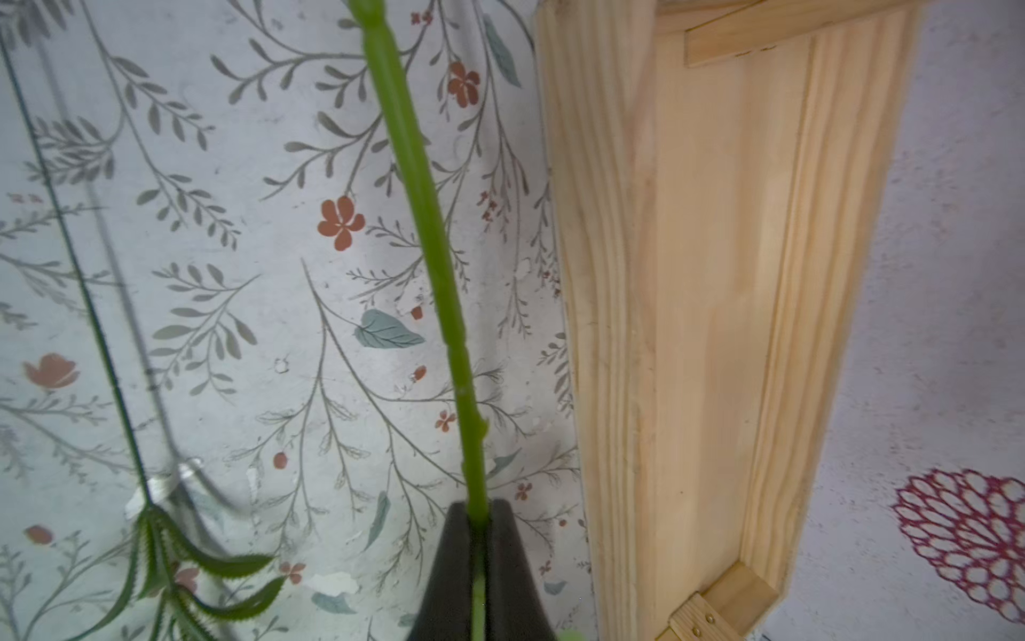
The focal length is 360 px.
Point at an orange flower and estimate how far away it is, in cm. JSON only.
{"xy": [339, 223], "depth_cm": 14.6}
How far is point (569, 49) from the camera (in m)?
0.143
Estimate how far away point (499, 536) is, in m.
0.079
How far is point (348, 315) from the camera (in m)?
0.158
